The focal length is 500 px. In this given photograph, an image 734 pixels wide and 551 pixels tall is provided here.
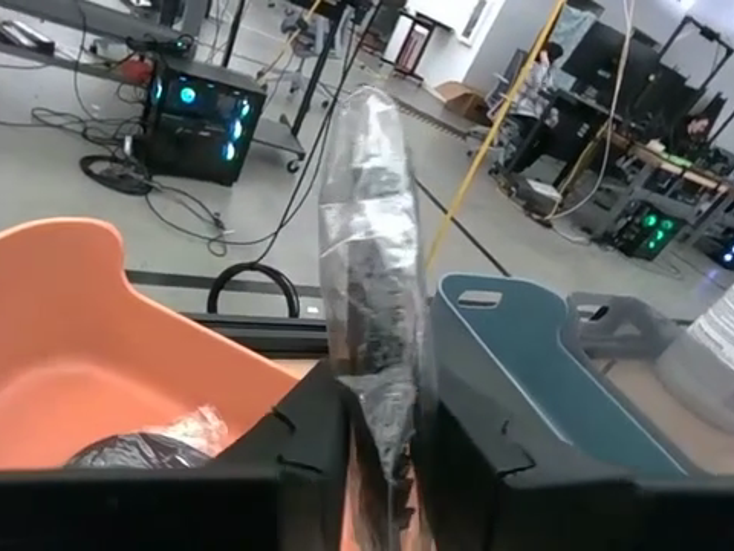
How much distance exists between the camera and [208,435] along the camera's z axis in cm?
22.9

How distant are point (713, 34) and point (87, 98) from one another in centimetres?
482.6

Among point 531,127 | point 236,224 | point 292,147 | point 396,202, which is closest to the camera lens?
point 396,202

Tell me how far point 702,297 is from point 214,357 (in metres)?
5.07

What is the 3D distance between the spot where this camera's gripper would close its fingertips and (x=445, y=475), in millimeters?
35

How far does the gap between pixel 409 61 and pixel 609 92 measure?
2573 mm

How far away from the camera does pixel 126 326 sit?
236 millimetres

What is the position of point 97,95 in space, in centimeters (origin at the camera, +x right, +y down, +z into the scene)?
(-143.5, -95.5, 252.5)

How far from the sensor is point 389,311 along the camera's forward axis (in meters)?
0.08

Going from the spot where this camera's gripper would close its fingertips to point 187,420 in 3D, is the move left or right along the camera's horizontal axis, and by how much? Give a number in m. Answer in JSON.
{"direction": "left", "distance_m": 0.090}

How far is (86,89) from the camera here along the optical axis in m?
2.55

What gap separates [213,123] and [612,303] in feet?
6.85

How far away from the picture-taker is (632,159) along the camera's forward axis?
4.39 meters

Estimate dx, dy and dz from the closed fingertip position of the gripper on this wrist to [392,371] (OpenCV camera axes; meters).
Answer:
(0.002, -0.005, -0.028)

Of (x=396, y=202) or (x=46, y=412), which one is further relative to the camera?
(x=46, y=412)

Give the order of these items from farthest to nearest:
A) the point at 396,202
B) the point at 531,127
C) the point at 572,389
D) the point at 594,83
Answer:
the point at 531,127, the point at 594,83, the point at 572,389, the point at 396,202

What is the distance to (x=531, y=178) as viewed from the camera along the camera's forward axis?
4.52 m

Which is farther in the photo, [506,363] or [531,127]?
[531,127]

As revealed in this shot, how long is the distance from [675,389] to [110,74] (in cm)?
239.3

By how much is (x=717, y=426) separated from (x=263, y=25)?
334.0 centimetres

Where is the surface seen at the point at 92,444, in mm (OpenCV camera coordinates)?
(-121, 74, 207)

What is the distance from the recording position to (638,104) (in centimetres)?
421.1

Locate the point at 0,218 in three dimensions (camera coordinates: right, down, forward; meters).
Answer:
(-1.192, -0.187, 1.516)

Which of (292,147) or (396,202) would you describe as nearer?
(396,202)

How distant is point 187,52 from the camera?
211.9 cm

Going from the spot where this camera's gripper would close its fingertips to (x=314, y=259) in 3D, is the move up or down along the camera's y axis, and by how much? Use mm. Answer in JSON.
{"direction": "up", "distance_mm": 90}

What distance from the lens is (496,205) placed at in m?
4.06
